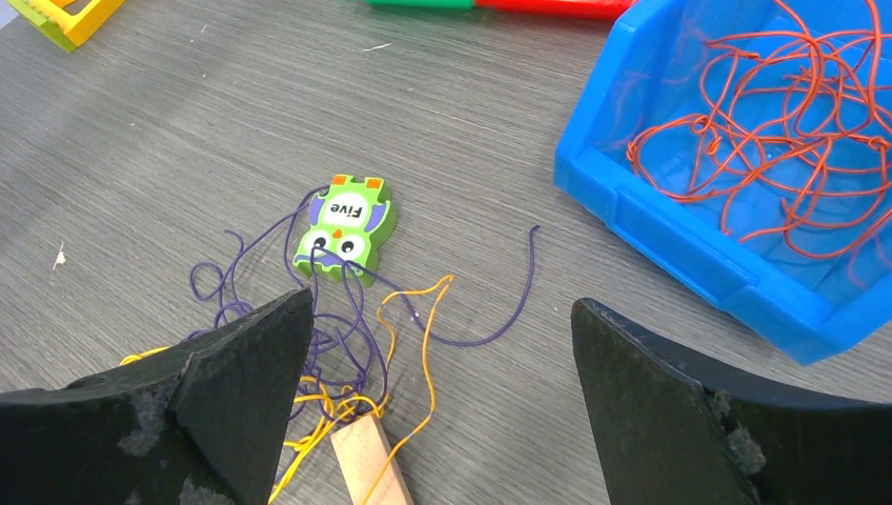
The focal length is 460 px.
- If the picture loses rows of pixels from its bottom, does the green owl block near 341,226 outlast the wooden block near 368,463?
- Yes.
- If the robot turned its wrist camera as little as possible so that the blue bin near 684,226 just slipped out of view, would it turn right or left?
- Left.
